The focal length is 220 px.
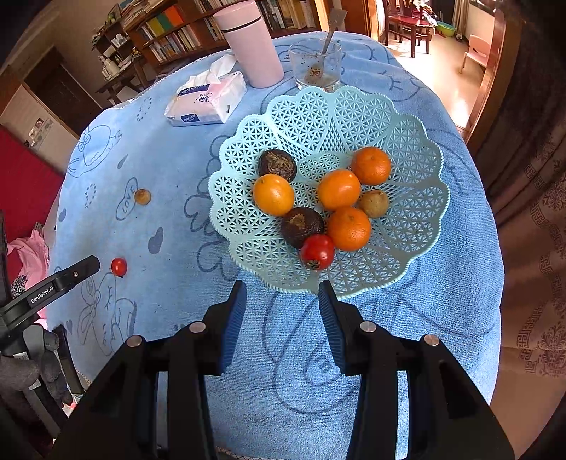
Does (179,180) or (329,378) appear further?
(179,180)

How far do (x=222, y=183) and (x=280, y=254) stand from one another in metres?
0.090

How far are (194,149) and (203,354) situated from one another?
30.0 cm

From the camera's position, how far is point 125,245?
27.9 cm

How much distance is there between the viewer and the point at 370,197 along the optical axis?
0.180 metres

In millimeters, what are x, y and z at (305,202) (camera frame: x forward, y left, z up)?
(221, -26, 30)

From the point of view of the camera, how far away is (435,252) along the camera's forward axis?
15.9 centimetres

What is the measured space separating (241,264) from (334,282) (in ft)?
0.234

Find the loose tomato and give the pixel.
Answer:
(119, 266)

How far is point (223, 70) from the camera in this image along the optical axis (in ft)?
0.910

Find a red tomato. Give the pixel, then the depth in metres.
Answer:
(317, 251), 0.165 metres

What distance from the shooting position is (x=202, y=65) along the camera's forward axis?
1.202 feet

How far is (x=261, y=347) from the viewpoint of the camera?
7.36 inches

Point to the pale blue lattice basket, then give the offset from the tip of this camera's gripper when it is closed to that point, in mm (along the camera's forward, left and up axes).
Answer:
(406, 149), offset (49, -124, 119)

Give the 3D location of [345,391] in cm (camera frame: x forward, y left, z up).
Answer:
(15.0, -5.8, -14.2)

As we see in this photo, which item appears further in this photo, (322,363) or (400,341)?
(322,363)

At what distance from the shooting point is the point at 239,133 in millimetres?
214

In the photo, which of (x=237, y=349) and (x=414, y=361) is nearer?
(x=414, y=361)

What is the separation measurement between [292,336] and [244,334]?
0.047 metres

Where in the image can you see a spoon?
[328,40]

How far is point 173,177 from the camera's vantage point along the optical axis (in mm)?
291
